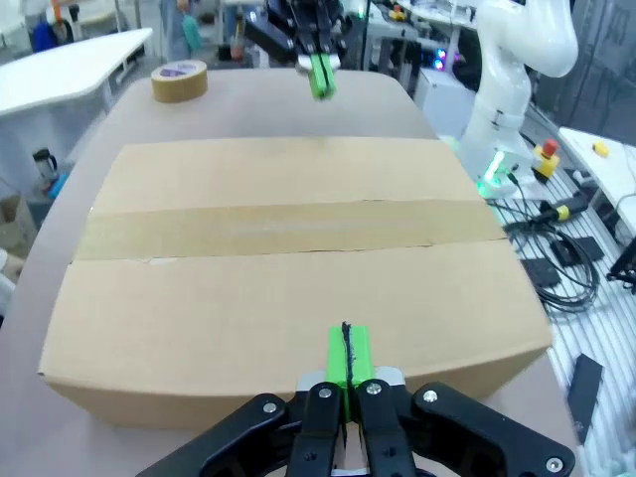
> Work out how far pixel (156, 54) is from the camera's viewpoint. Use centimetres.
300.6 cm.
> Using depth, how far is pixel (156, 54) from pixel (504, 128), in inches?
137.5 in.
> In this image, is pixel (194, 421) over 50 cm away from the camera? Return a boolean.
False
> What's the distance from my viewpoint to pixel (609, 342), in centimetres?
48.5 cm.
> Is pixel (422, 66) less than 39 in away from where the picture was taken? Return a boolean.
False
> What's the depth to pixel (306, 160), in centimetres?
31.9 cm.
